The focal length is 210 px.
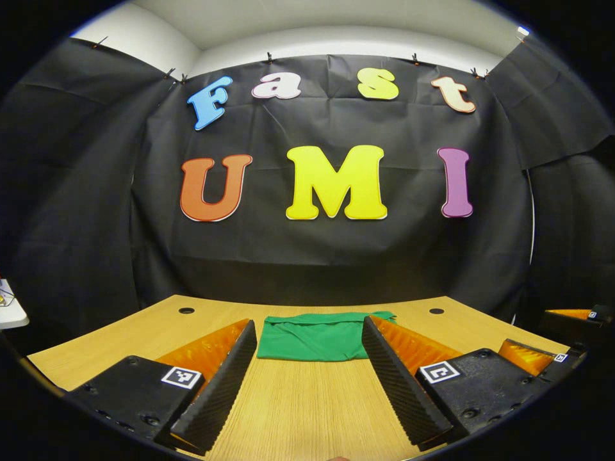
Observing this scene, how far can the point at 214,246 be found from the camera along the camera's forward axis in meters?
0.663

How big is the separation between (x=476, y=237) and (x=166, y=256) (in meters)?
1.216

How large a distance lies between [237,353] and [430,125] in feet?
3.244

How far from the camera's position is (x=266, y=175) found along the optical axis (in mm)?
670

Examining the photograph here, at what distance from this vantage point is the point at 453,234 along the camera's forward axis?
0.648 m

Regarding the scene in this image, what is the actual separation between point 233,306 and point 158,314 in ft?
0.894

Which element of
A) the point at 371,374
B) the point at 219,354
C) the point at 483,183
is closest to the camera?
the point at 219,354

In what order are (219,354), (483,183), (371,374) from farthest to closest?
(483,183) → (371,374) → (219,354)

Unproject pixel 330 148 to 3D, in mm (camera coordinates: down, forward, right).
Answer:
(-328, 665, 78)

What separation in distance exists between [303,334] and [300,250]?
301 millimetres

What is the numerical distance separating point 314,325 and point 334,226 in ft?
1.155

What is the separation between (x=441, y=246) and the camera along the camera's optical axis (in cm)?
65.1

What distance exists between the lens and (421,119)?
2.159 ft

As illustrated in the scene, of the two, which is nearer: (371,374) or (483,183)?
(371,374)

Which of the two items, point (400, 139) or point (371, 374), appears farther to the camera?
point (400, 139)

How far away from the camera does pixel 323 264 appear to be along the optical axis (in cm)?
65.3

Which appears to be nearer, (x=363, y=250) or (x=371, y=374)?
(x=371, y=374)

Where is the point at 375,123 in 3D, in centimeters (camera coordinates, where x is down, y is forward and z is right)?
(-47.1, 66.7, 26.1)

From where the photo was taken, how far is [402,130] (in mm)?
661

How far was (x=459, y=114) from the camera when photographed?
643 mm

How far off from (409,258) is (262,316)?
0.534 metres

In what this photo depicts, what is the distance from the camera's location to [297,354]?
36.5 cm

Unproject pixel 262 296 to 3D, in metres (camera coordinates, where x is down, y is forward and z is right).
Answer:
(0.253, 0.655, -0.155)
